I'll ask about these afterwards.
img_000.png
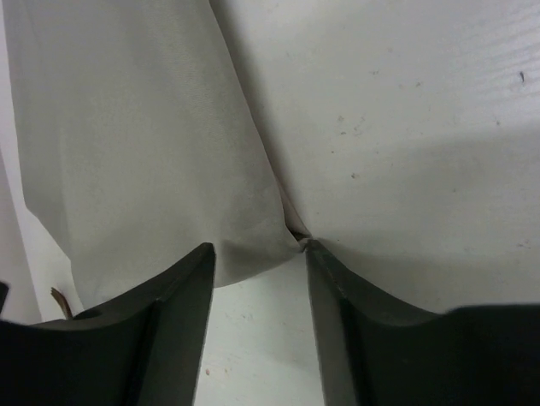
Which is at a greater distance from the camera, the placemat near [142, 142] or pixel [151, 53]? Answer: the placemat near [142, 142]
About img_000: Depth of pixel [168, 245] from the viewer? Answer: 217 millimeters
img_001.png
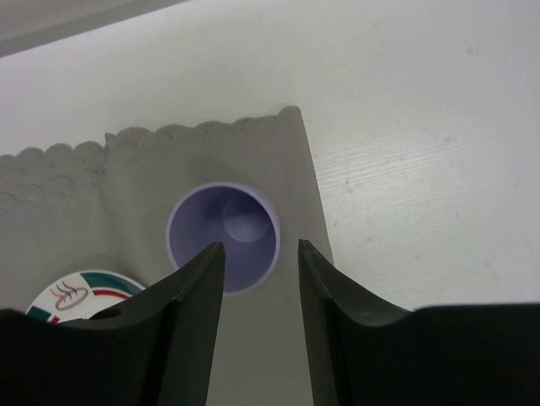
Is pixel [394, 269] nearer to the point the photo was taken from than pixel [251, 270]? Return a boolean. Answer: false
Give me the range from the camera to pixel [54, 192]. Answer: 360 millimeters
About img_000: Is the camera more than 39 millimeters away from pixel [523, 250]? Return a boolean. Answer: true
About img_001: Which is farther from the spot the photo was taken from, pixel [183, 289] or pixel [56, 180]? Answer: pixel [56, 180]
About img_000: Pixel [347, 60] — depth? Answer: 116 millimeters
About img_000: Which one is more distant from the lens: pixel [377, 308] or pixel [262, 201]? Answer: pixel [262, 201]
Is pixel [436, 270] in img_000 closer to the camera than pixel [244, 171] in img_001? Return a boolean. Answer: true
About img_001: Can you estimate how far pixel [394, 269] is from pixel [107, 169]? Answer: 288 millimeters
